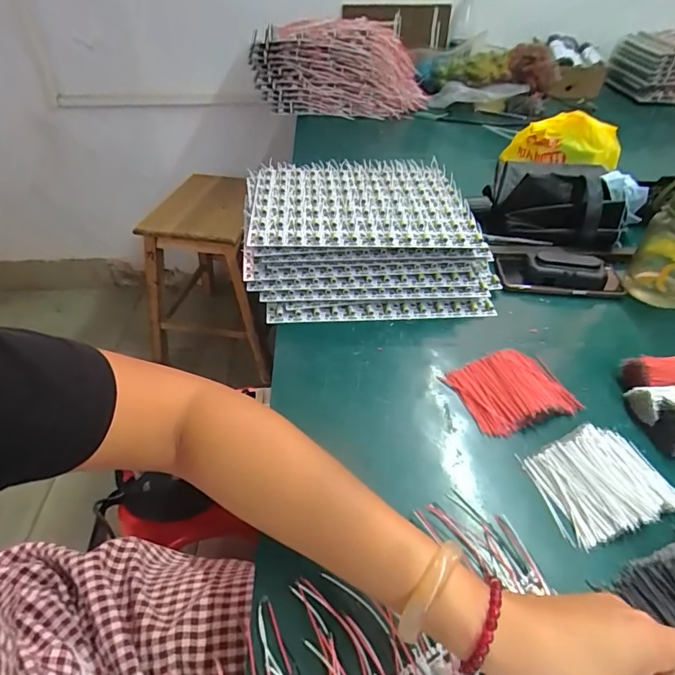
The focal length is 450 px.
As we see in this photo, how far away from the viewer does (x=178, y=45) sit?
3.682ft

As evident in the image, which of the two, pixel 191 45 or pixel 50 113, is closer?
pixel 191 45

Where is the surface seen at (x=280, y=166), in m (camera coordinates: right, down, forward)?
(-0.091, -0.273, 0.725)

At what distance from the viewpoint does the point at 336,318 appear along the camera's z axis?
0.562 meters

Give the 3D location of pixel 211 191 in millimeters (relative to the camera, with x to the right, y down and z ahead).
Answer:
(-371, -433, 1342)

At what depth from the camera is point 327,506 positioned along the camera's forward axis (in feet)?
0.932

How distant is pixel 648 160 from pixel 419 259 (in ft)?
3.532

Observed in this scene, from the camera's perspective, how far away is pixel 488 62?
3.499 ft

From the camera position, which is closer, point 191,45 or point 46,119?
point 191,45

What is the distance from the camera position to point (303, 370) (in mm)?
495

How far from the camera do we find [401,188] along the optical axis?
0.666 metres

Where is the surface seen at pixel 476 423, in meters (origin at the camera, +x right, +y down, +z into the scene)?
(0.138, 0.085, 0.450)

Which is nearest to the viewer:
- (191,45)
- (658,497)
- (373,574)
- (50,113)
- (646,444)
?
(373,574)

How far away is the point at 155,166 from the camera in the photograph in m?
1.415

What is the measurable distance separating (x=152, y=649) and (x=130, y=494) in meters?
0.377

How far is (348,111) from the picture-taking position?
1.120 metres

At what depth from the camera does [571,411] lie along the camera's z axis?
457mm

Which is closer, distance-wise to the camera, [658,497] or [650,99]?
[658,497]

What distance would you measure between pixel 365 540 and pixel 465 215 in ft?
1.512

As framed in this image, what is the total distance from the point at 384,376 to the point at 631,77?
3.638 feet

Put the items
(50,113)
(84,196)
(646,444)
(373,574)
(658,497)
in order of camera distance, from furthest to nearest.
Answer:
(84,196), (50,113), (646,444), (658,497), (373,574)

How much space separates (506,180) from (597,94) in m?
0.668

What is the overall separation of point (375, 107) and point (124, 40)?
26.99 inches
